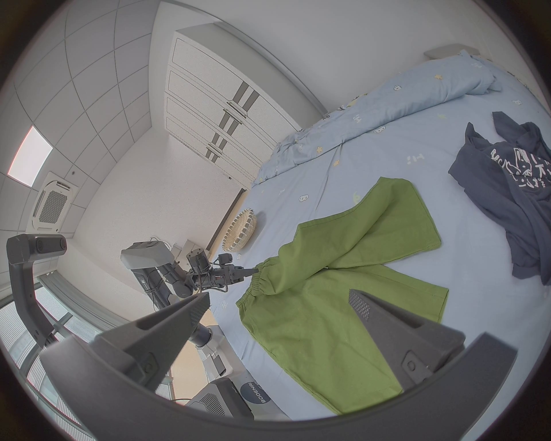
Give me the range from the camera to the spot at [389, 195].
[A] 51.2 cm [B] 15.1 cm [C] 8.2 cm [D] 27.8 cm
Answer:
D
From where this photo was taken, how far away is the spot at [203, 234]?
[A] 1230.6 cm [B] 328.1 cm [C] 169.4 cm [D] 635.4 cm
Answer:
B
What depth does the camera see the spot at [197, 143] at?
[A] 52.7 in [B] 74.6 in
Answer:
B
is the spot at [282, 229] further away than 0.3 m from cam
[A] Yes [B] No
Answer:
A
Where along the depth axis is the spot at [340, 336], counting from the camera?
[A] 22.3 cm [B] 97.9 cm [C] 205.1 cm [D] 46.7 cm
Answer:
A
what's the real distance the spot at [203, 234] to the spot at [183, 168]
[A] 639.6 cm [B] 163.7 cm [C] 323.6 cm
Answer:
B
